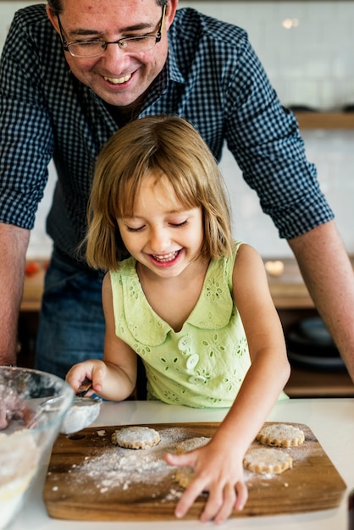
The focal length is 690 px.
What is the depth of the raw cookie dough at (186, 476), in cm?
101.3
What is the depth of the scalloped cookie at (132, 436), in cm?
116.2
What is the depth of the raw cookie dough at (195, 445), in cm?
113.4
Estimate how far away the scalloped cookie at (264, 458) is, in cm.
105.5
